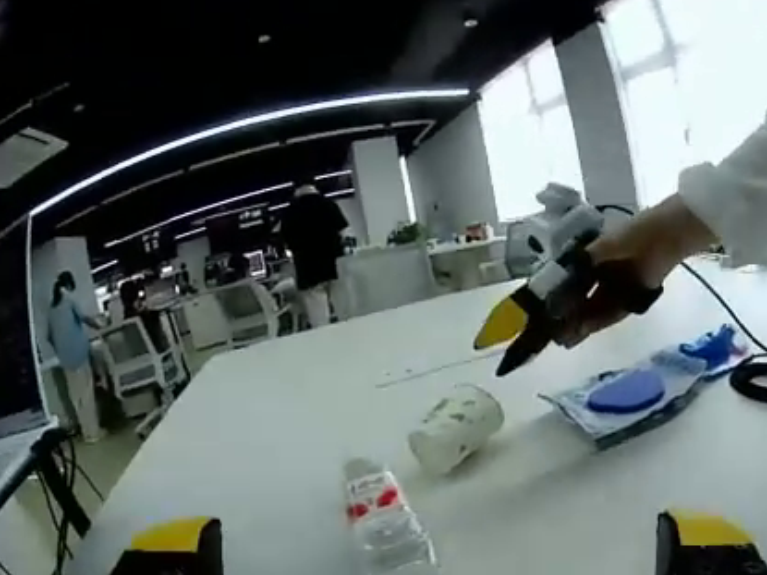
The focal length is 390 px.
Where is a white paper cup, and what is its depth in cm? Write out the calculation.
Pixel: (461, 422)
Opposite edges: (421, 463), (490, 393)
Span in pixels = √((490 − 421)² + (463 − 393)²) = 98 px
Physical span ≈ 9.9 cm
Distance from the camera = focal length × physical span / span in pixels = 390 × 9.9 / 98 = 39.4 cm
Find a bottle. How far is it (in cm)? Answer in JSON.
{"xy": [396, 548], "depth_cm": 22.9}
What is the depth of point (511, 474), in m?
0.35
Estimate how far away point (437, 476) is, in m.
0.37
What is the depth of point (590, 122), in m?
2.77
